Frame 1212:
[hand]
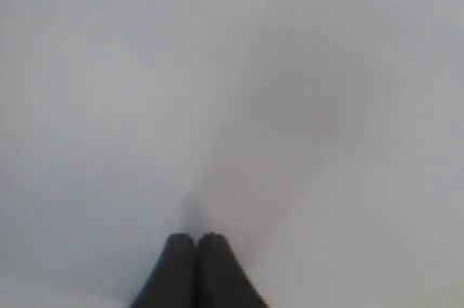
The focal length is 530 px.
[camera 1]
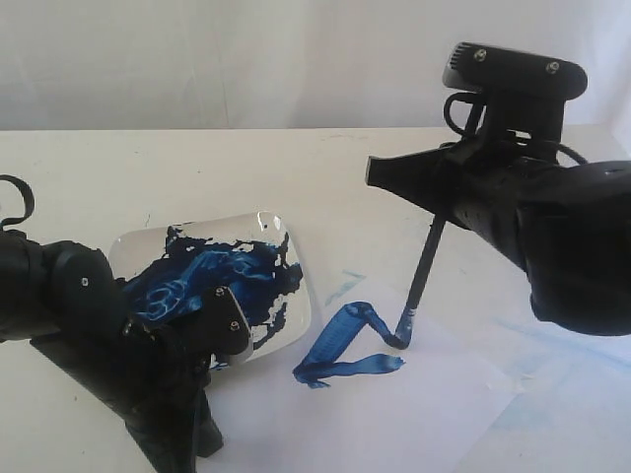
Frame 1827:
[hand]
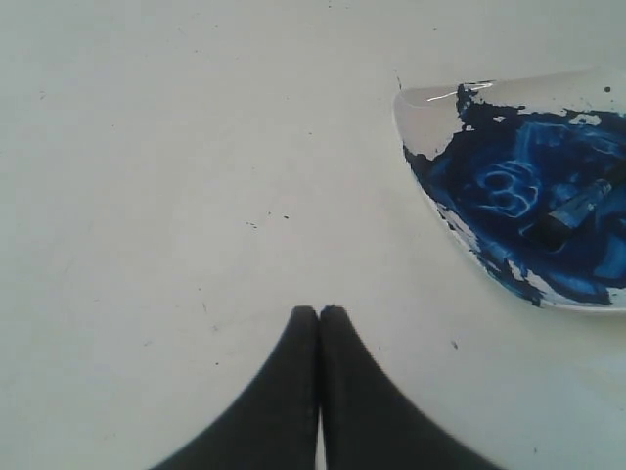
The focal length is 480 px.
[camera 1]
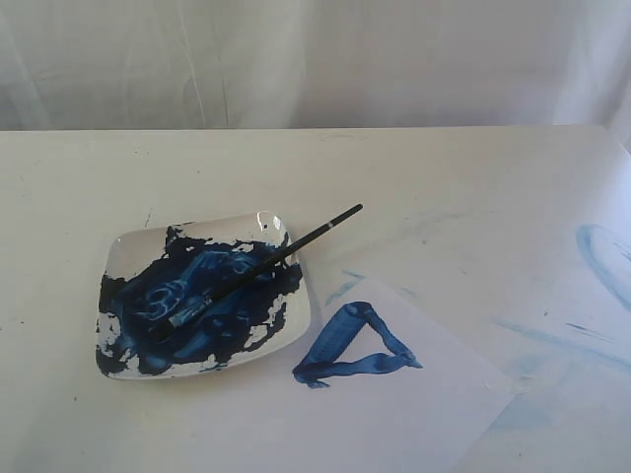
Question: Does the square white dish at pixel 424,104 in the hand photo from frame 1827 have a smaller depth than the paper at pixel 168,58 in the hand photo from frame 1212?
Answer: no

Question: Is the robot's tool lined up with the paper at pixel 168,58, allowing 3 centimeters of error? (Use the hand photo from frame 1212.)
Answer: no

